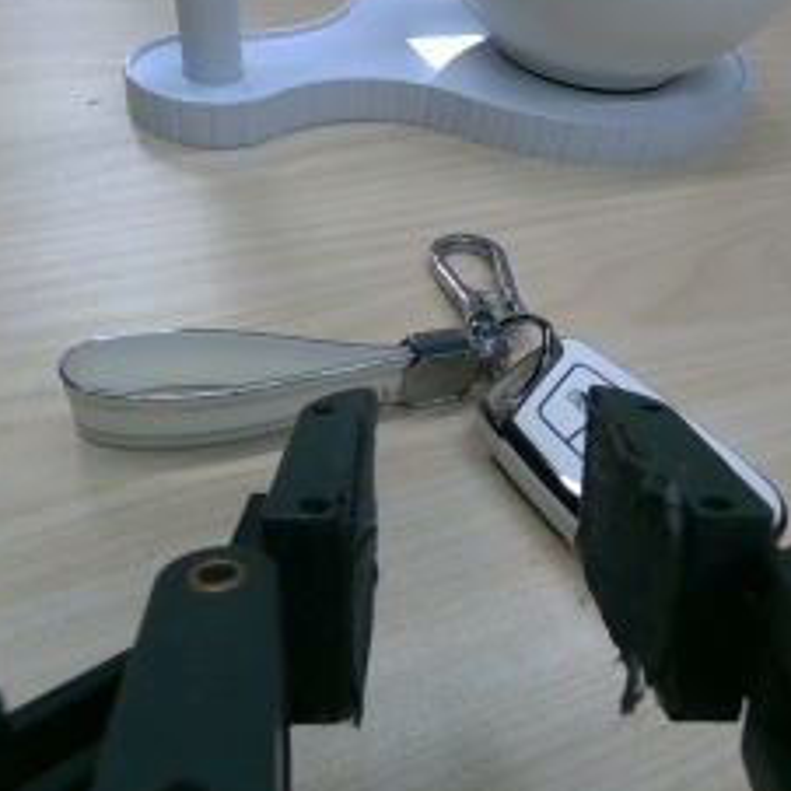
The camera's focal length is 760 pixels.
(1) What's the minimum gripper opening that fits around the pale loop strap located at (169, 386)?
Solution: 2.1 cm
